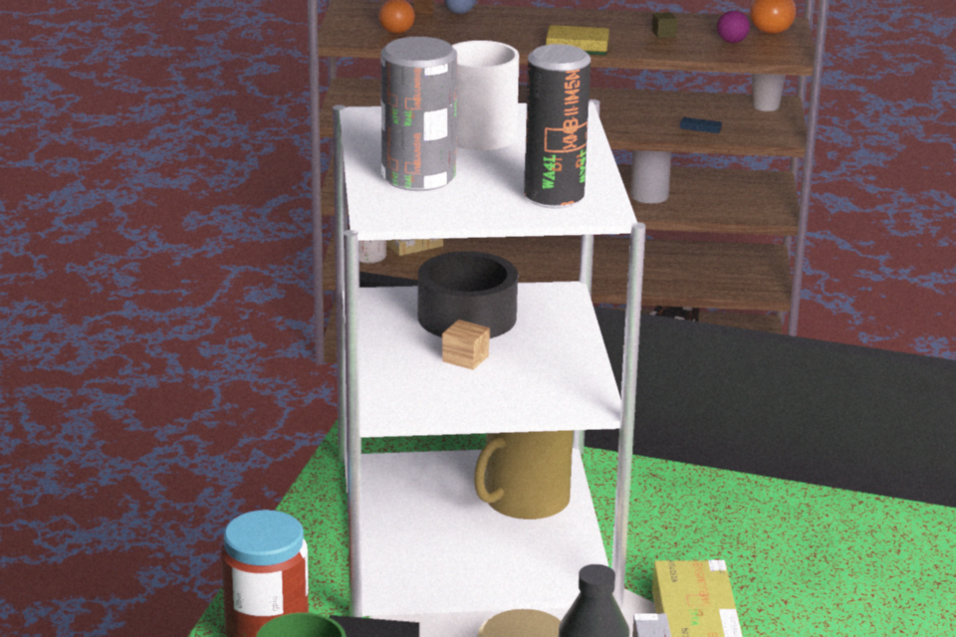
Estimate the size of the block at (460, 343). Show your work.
Physical size ≈ 4.4 cm
Edges: (443, 339), (488, 351)
Size in pixels = √((488 - 443)² + (351 - 339)²) = 47 px
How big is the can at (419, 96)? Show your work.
Physical size ≈ 13.3 cm
Edges: (419, 37), (419, 190)
Size in pixels = 190 - 37 = 153 px
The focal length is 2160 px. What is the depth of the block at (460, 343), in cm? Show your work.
Depth = focal length × physical size / size in pixels = 2160 × 4.4 / 47 = 202.2 cm
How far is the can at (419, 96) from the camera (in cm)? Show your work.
Depth = focal length × physical size / size in pixels = 2160 × 13.3 / 153 = 187.8 cm
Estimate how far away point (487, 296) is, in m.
2.04
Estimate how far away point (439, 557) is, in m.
2.08
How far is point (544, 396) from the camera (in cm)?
196.8
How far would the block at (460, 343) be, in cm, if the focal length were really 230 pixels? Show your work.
Depth = focal length × physical size / size in pixels = 230 × 4.4 / 47 = 21.5 cm
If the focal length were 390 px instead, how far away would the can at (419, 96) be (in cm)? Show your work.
Depth = focal length × physical size / size in pixels = 390 × 13.3 / 153 = 33.9 cm
